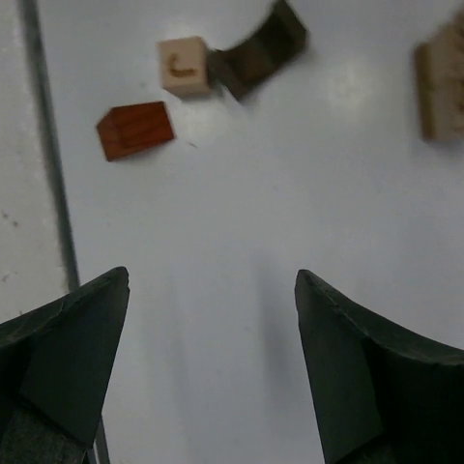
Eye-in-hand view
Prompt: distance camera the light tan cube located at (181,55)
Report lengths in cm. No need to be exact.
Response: Roughly 25 centimetres.

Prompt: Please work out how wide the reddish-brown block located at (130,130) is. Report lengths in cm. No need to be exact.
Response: Roughly 3 centimetres.

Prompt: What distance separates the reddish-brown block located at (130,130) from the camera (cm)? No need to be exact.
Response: Roughly 28 centimetres.

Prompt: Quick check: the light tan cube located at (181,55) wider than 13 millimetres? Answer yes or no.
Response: Yes.

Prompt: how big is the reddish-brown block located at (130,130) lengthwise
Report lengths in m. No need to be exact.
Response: Roughly 0.05 metres.

